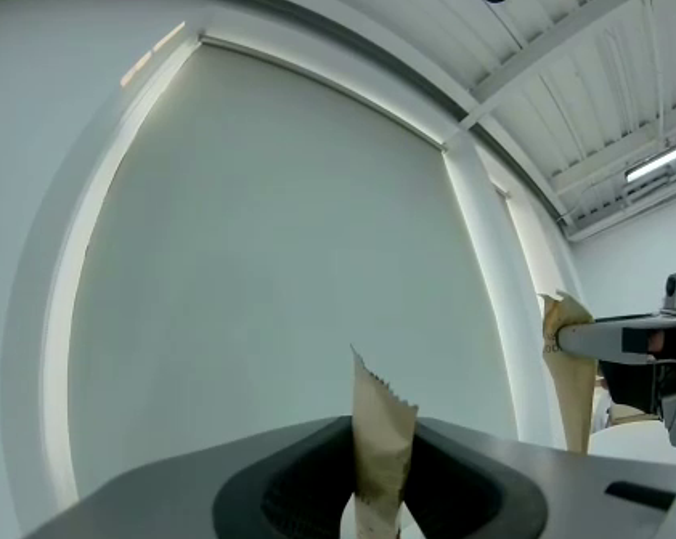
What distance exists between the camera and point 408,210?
1.085 m

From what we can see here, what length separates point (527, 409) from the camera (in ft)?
2.958

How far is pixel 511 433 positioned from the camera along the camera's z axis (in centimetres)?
84.1

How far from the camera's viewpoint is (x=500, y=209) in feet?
4.669

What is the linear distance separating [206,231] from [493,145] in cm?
250.1

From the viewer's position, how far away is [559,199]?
245.6 centimetres

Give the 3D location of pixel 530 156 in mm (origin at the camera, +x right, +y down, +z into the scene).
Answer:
(2070, -1348, 2107)

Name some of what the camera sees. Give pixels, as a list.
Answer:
- tan paper sachet (381, 486)

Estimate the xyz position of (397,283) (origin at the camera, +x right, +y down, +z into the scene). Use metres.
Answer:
(0.212, 0.047, 0.851)

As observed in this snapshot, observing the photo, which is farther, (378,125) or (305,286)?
(378,125)

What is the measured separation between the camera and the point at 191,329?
1.608 ft

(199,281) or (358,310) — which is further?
(358,310)

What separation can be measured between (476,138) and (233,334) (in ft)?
7.341

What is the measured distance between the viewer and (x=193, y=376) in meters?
0.451

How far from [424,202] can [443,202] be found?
212mm

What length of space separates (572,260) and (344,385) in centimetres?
435.3

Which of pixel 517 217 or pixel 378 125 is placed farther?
pixel 517 217

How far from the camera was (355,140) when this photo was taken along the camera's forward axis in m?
1.117
